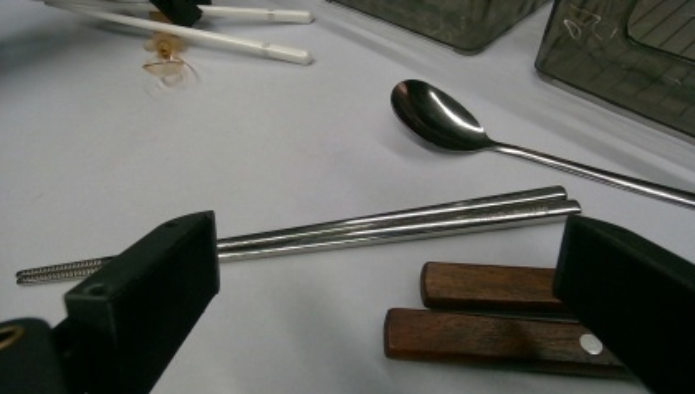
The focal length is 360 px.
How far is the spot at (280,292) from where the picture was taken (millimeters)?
~139 mm

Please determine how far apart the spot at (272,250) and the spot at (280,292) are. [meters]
~0.018 m

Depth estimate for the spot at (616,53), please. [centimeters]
~15.8 cm

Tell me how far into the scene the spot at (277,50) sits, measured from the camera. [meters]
~0.240 m

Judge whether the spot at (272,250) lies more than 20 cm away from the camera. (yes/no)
No

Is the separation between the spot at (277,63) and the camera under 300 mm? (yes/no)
Yes

